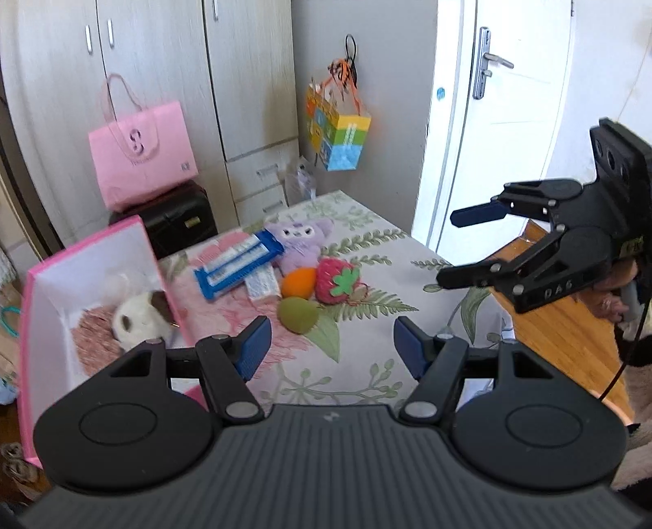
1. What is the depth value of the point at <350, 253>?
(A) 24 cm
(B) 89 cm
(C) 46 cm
(C)
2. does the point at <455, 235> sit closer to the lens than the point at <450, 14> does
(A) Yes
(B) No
(B)
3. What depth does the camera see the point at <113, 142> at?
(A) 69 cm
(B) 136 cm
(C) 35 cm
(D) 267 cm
(A)
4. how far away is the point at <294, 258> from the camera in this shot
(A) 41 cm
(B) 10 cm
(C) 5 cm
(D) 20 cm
(A)
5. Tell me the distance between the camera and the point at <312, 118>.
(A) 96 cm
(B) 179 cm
(A)
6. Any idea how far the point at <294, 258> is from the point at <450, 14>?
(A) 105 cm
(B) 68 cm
(B)
